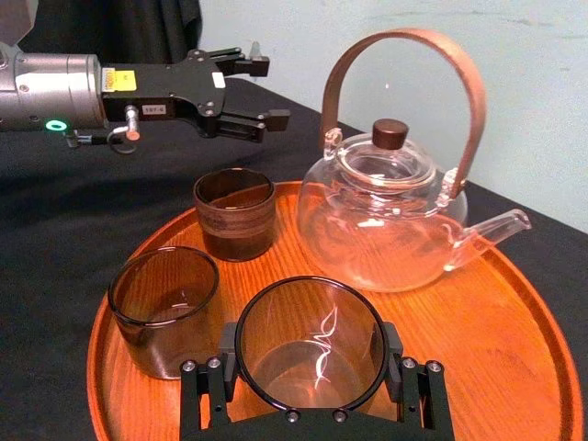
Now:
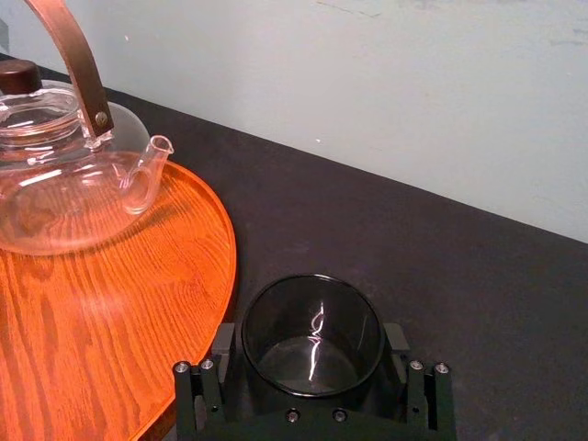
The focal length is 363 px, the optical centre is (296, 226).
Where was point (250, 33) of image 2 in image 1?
[548, 102]
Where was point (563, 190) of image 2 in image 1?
out of view
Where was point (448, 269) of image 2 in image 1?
out of view
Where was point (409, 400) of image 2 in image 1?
on the gripper
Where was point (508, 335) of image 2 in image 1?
out of view
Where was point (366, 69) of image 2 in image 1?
out of view
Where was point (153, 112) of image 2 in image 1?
hidden
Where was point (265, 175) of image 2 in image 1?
[539, 245]
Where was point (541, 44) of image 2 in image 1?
out of view
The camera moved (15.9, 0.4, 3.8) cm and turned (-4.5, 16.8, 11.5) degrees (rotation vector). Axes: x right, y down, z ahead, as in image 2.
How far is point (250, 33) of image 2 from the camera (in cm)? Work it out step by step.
Match in image 1: (548, 102)
Lens distortion: small
With the camera's turn undone = (548, 102) rotated by (4.5, -16.8, -11.5) degrees = (392, 54)
Shift in x = 392 − 250 = 142 px
Pixels from centre = 392 − 296 = 96 px
Depth = (focal length × move right − pixels from centre × move ahead) ÷ shift = (363 × 15.9 − 96 × 3.8) ÷ 142 = (5771.7 − 364.8) ÷ 142 = 5406.9 ÷ 142 = 38.1 cm
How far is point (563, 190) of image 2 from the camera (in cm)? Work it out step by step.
Match in image 1: out of view, so can't triangulate
Depth by eye ≈ 30.8 cm
